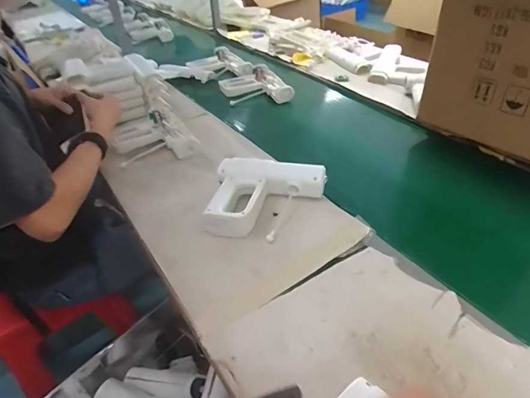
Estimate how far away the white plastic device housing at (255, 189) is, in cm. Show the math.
Edge pixels: (212, 197), (321, 197)
True span ≈ 20.5 cm
Apparent span = 321 - 212 = 109 px
Focal length ≈ 380 px
Depth = focal length * true span / apparent span = 380 * 20.5 / 109 = 71.5 cm
